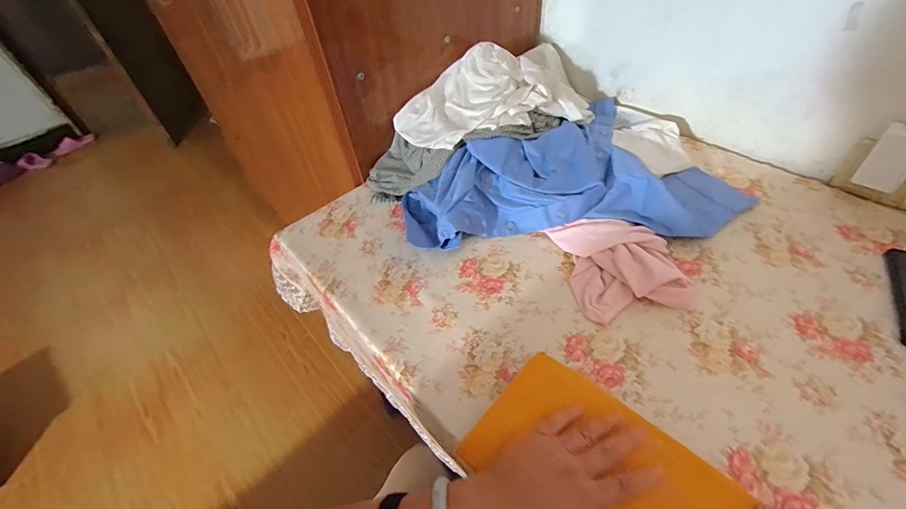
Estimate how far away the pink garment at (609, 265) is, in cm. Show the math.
Edges: (544, 231), (689, 299)
Actual span: about 22.1 cm
Span in the image = sqrt((689 - 544)^2 + (299 - 231)^2) = 160 px
Focal length: about 390 px
Distance from the camera = focal length * actual span / span in the image = 390 * 22.1 / 160 = 53.9 cm
